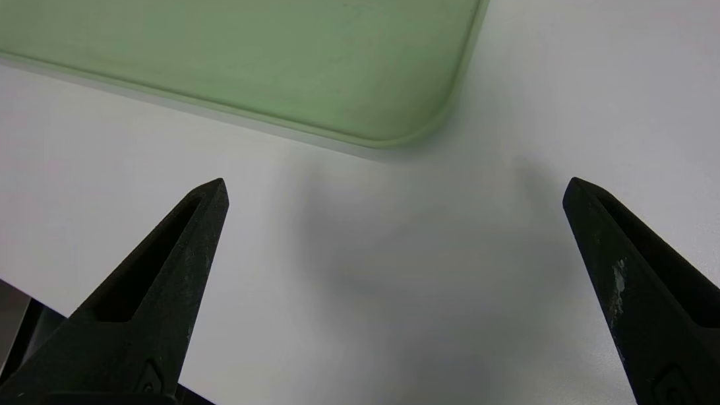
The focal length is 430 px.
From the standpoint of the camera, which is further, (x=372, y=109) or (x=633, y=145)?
(x=372, y=109)

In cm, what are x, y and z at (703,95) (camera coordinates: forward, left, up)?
(16.3, -13.1, 4.1)

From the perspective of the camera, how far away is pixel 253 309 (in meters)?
0.213

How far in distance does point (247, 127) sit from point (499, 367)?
0.556 ft

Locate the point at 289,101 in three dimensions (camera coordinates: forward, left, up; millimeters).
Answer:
(223, 36, 52)

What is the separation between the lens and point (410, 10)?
20.9cm

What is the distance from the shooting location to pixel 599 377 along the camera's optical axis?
0.521 feet

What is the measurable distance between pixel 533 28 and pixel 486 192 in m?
0.075

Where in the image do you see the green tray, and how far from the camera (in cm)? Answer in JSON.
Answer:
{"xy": [262, 43], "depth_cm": 23.5}

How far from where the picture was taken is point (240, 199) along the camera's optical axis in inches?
8.88

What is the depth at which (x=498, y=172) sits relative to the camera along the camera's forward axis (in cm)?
18.4

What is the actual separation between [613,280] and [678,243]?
9.0 centimetres

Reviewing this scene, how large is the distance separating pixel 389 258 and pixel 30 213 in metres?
0.247

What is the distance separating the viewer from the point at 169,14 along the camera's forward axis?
0.859 feet

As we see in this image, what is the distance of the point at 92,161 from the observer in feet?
0.876

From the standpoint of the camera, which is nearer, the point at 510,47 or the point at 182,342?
the point at 182,342

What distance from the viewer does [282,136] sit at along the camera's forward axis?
223mm

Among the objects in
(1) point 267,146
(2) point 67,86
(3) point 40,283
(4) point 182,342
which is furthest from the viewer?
(2) point 67,86
